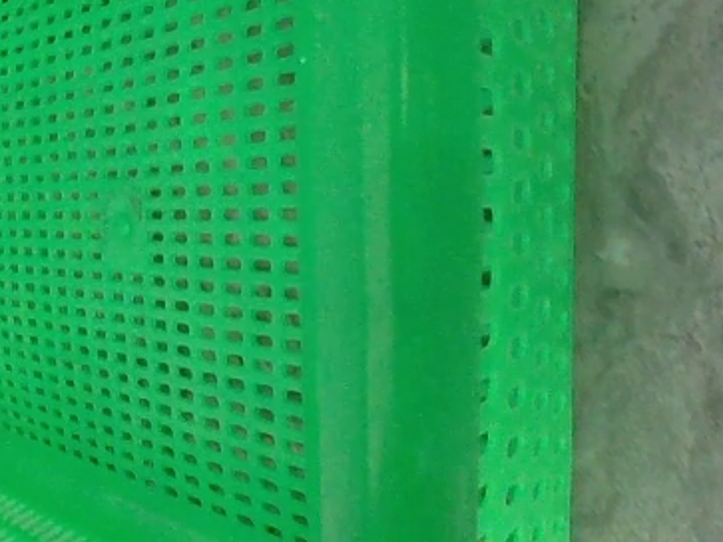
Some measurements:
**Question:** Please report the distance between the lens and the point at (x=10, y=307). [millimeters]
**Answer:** Looks like 301 mm.

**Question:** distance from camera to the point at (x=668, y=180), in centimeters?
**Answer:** Looks like 13.7 cm.

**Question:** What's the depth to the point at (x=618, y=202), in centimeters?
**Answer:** Looks like 14.4 cm.

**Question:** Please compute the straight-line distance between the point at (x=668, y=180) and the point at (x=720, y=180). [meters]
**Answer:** Somewhere around 0.009 m.

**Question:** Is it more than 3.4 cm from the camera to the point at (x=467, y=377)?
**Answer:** Yes.

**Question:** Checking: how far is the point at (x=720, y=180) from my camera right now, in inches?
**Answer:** I'd say 5.2 in.

